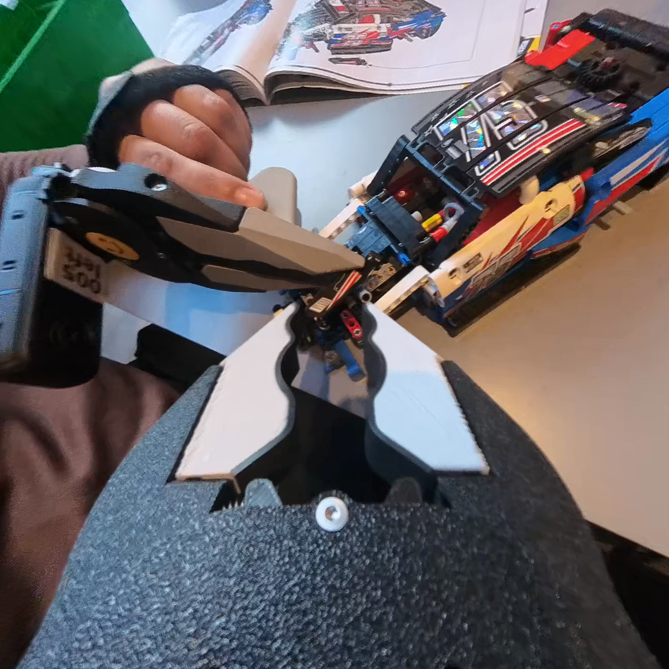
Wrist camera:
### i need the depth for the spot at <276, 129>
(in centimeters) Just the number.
31.2

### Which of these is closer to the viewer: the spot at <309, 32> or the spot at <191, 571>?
spot at <191, 571>

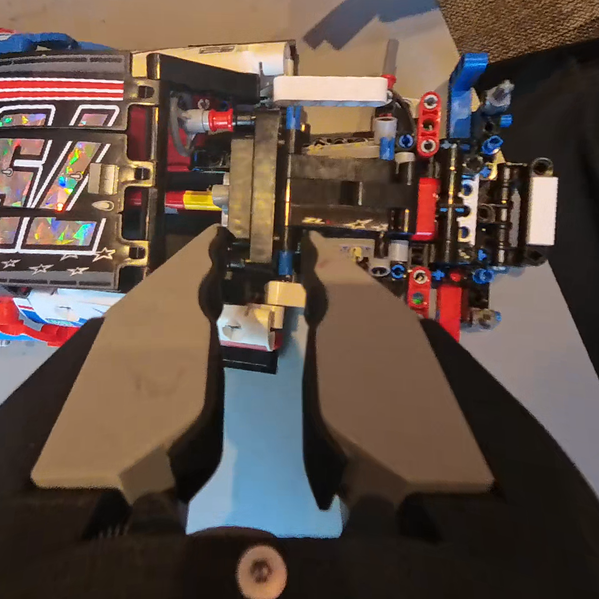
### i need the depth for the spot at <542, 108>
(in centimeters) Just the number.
27.6

